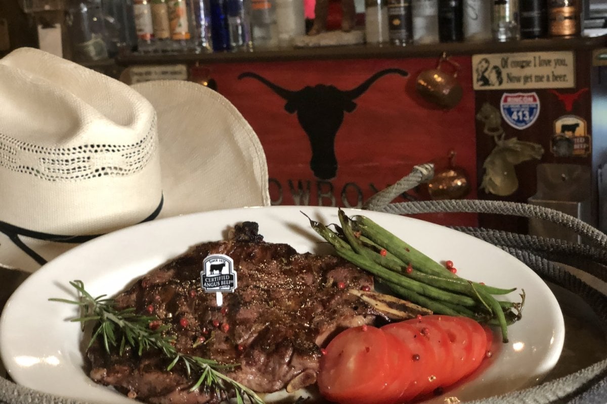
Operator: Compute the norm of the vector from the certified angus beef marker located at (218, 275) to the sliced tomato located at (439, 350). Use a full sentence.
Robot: Going straight from the certified angus beef marker located at (218, 275) to the sliced tomato located at (439, 350) covers 162 mm.
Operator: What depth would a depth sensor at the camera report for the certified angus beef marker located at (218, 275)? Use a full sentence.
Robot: In camera coordinates, the certified angus beef marker located at (218, 275) has a depth of 675 mm.
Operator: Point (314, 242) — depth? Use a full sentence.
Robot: Point (314, 242) has a depth from the camera of 747 mm.
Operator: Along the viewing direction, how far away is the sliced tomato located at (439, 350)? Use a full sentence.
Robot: The camera sees the sliced tomato located at (439, 350) at a depth of 626 mm.
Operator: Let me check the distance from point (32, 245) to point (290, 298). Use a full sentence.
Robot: The 3D distance between point (32, 245) and point (290, 298) comes to 235 mm.
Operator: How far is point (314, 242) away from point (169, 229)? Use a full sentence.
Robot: The vector from point (314, 242) to point (169, 229) has a length of 113 mm.
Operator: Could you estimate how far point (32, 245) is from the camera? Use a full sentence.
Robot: Seen from the camera, point (32, 245) lies at a depth of 781 mm.
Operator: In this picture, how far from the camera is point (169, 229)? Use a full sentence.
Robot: In camera coordinates, point (169, 229) has a depth of 742 mm.
